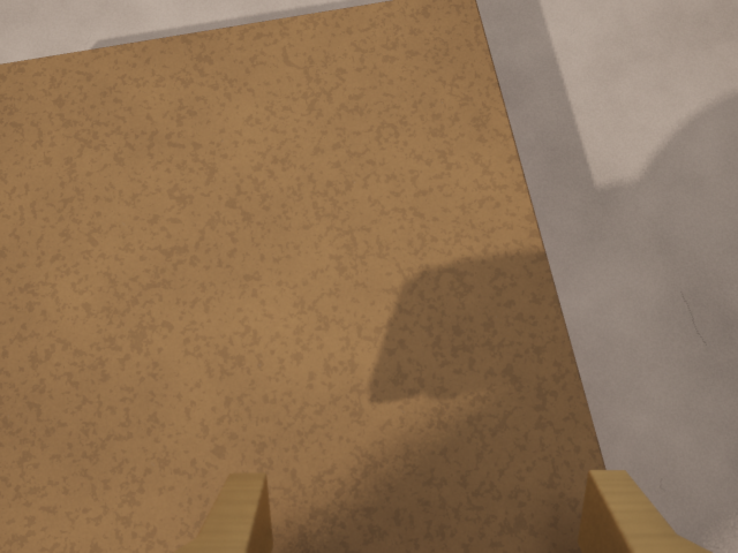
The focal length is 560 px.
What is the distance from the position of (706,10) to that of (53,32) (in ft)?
0.836

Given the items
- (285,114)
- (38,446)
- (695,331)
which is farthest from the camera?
(695,331)

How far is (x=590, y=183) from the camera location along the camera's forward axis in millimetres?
207

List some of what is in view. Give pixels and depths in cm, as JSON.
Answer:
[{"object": "box", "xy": [281, 294], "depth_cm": 16.0}]

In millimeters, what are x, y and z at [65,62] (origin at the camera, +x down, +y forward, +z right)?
(-66, 173, -94)

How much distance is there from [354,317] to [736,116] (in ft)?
0.559

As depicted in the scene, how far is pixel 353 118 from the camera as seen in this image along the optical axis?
172mm

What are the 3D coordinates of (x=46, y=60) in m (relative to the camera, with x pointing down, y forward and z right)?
(-0.067, 0.173, -0.099)

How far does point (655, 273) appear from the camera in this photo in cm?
20.1

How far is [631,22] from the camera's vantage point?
22.2 centimetres

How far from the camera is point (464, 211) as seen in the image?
0.547 feet

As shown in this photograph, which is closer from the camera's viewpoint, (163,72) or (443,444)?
(443,444)

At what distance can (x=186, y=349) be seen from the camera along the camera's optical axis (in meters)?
0.156

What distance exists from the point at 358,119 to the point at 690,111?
0.438ft

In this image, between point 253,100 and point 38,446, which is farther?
point 253,100

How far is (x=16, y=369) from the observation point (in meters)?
0.154

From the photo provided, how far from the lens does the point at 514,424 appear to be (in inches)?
6.08

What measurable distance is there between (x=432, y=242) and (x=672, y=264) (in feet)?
0.321
